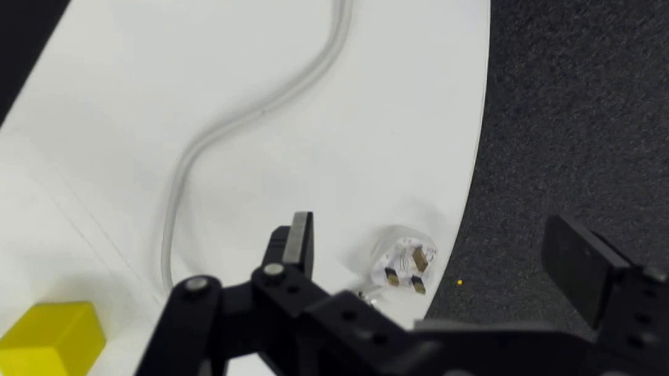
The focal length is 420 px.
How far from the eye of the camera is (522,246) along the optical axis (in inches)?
46.25

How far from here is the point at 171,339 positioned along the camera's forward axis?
9.0 cm

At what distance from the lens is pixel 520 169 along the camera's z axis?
107.3 cm

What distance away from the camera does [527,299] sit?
1256mm

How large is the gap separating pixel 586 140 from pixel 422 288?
943mm

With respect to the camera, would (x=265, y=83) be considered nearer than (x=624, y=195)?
Yes

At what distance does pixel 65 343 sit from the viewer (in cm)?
32.4

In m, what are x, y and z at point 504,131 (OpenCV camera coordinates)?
(0.420, -0.140, 1.030)

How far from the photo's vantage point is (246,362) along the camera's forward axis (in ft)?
1.282

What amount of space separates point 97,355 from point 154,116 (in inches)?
8.55

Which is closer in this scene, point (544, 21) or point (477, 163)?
point (544, 21)

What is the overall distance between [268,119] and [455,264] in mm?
1025

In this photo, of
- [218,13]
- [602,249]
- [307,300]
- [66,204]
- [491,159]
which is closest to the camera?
[307,300]

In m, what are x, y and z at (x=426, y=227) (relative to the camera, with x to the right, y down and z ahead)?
(0.072, 0.030, 0.326)

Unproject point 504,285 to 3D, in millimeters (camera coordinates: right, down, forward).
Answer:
(499, 283, 1233)

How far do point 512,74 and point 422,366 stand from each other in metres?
1.023

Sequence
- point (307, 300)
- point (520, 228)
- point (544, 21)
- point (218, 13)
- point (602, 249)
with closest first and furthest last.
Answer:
point (307, 300), point (602, 249), point (218, 13), point (544, 21), point (520, 228)

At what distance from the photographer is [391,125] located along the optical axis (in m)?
0.291

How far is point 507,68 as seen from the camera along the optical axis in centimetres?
96.3

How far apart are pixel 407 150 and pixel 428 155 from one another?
1.6cm

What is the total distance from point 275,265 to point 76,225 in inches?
10.93

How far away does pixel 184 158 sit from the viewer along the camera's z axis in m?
0.300

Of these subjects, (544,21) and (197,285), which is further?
(544,21)
